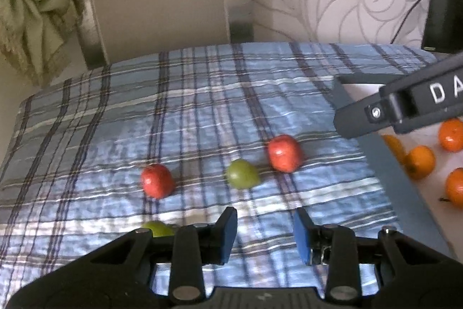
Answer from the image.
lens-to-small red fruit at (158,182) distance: 217 mm
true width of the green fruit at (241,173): 27 mm
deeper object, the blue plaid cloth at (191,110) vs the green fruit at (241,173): The blue plaid cloth
